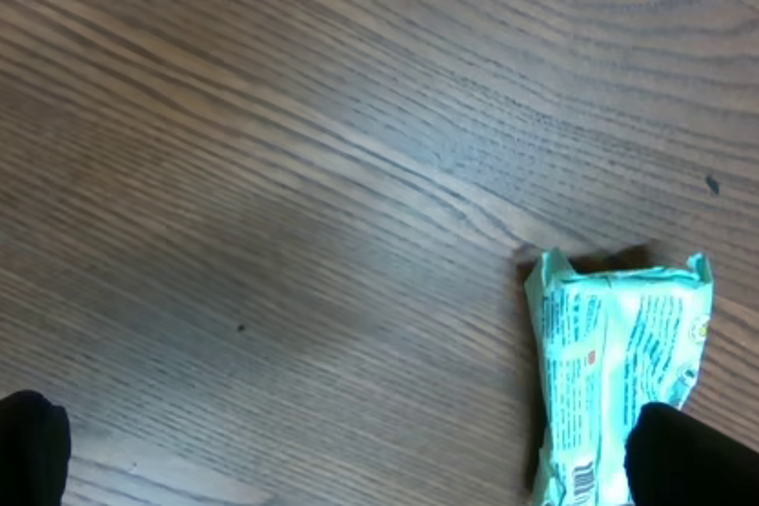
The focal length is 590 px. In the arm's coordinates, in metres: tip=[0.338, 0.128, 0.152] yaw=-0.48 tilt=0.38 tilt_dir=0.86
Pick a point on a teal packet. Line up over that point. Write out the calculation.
Teal packet: pixel (621, 319)
Spot straight below the gripper: (305, 266)
Gap right in the picture: about 0.126 m
Gap up in the picture: about -0.017 m
Picture right, in the arm's axes = (cos(yaw), sin(yaw)) = (cos(-0.48), sin(-0.48)) = (0.887, -0.462)
Picture up, in the arm's axes = (-sin(yaw), cos(yaw)) = (0.462, 0.887)
Move = gap right * picture right + gap up * picture up = 0.126 * (0.887, -0.462) + (-0.017) * (0.462, 0.887) = (0.104, -0.073) m
New position = tip + move = (0.338, 0.128) + (0.104, -0.073) = (0.442, 0.055) m
Length of the move = sqrt(0.104^2 + (-0.073)^2) = 0.127 m
Lined up to begin with (within 0.02 m)? 0.127 >= 0.02, so no
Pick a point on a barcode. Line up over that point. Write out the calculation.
Barcode: pixel (585, 472)
Spot straight below the gripper: (305, 266)
Gap right in the picture: about 0.119 m
Gap up in the picture: about -0.086 m
Picture right, in the arm's axes = (cos(yaw), sin(yaw)) = (cos(-0.48), sin(-0.48)) = (0.887, -0.462)
Picture up, in the arm's axes = (-sin(yaw), cos(yaw)) = (0.462, 0.887)
Move = gap right * picture right + gap up * picture up = 0.119 * (0.887, -0.462) + (-0.086) * (0.462, 0.887) = (0.066, -0.131) m
New position = tip + move = (0.338, 0.128) + (0.066, -0.131) = (0.404, -0.003) m
Length of the move = sqrt(0.066^2 + (-0.131)^2) = 0.147 m
Lined up to begin with (within 0.02 m)? 0.147 >= 0.02, so no
